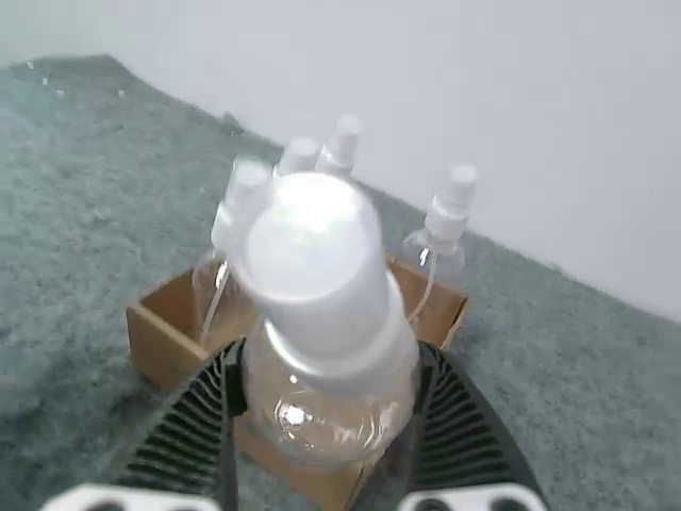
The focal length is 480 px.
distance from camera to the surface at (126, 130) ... 540mm.
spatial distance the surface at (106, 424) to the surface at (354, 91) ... 381mm.
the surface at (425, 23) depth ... 438mm.
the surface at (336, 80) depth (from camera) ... 506mm.
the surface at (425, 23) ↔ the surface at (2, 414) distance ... 432mm.
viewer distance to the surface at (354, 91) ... 501mm.
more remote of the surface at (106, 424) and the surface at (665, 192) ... The surface at (665, 192).
